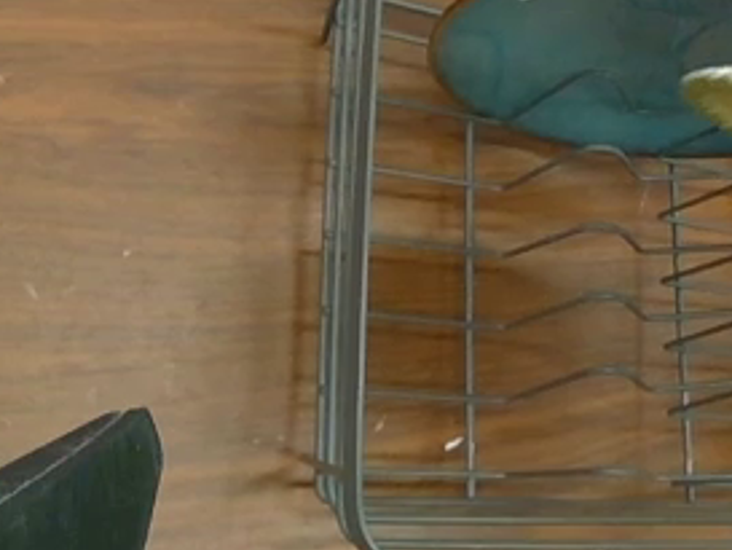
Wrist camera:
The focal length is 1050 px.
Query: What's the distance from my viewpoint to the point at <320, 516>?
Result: about 40.7 cm
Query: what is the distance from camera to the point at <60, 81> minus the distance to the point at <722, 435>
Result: about -8.0 cm
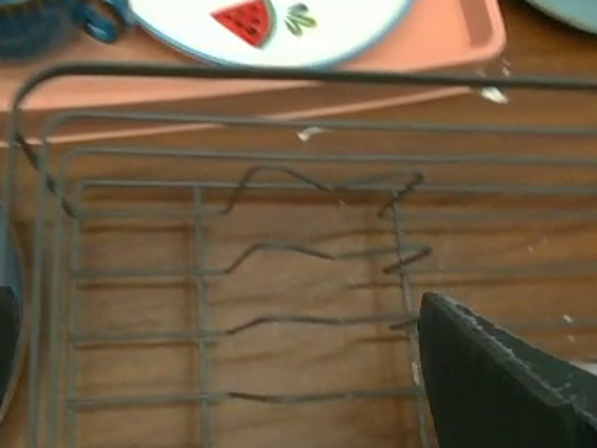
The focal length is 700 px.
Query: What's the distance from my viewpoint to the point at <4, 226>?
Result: about 31.2 cm
